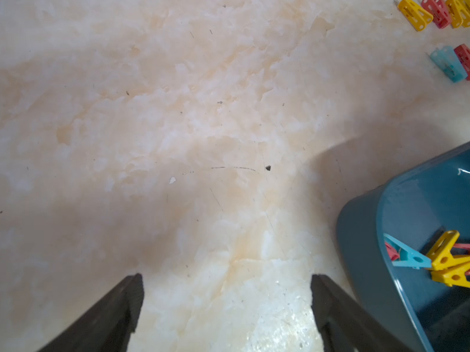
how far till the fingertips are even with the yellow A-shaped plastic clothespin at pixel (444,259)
Approx. 0.084 m

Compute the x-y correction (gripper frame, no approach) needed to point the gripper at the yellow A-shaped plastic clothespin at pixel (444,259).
Right 0.234 m, down 0.081 m

